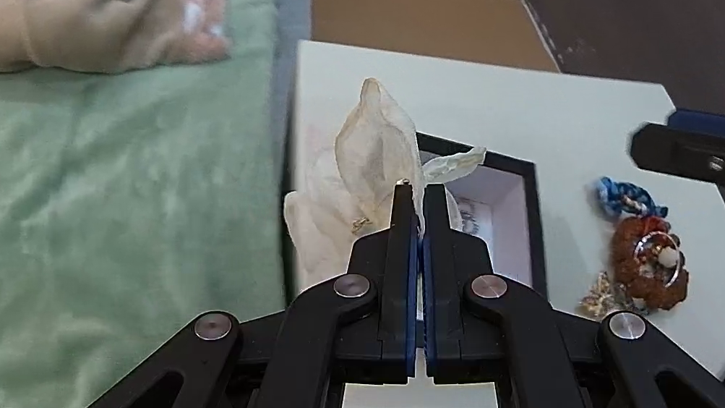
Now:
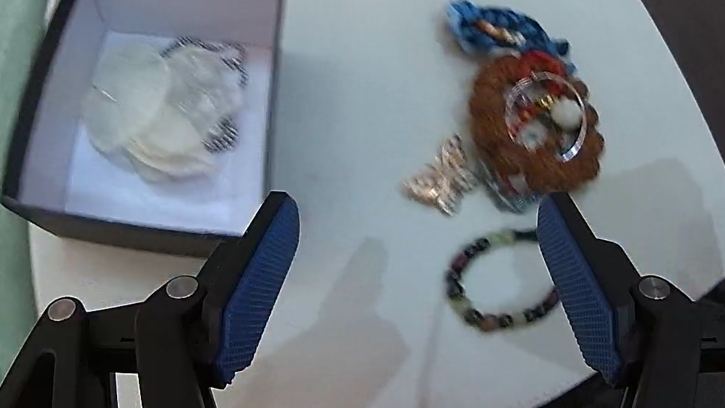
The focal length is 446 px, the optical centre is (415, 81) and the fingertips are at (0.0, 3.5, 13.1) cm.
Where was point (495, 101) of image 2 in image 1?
[630, 250]
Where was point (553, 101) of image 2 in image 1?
[660, 249]
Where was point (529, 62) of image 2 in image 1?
[648, 223]
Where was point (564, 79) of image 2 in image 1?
[667, 234]
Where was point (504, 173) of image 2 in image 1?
[632, 297]
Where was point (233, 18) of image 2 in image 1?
[478, 185]
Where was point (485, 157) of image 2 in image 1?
[622, 286]
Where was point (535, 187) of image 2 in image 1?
[651, 306]
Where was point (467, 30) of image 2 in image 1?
[613, 201]
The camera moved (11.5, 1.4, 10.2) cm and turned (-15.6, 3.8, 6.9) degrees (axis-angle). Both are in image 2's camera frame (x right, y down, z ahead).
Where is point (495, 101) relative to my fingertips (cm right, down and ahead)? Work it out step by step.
Same point in image 1: (630, 250)
Lens distortion: too large to triangulate
Depth by eye ≈ 23.5 cm
Right of the camera = (x - centre x) * depth / focal length = (495 - 415) * 23.5 / 446 = 4.2 cm
Down from the camera = (y - centre y) * depth / focal length = (101 - 81) * 23.5 / 446 = 1.1 cm
From the fingertips = (right, down, depth) - fingertips = (4.2, 1.1, 23.5) - (0.0, 3.5, 13.1) = (4.2, -2.4, 10.4) cm
Would closing now pinch that exact spot? no
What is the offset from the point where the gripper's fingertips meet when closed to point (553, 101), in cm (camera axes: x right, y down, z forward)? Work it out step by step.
Same point in image 1: (660, 249)
Lens distortion: too large to triangulate
Depth by eye ≈ 25.0 cm
Right of the camera ≈ 8.0 cm
Down from the camera ≈ 1.2 cm
From the fingertips = (right, down, depth) - fingertips = (8.0, 1.2, 25.0) - (0.0, 3.5, 13.1) = (8.0, -2.3, 11.9) cm
Would closing now pinch that exact spot? no
